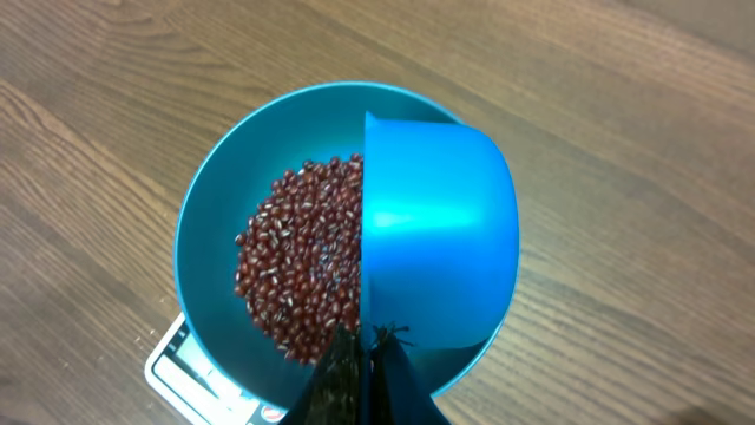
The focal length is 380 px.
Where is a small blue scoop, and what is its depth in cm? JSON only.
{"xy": [439, 200], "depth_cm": 10.7}
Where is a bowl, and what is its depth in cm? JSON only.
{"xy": [308, 125], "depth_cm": 22.7}
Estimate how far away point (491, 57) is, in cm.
33.2
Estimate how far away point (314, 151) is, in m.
0.25
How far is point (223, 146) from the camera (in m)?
0.20
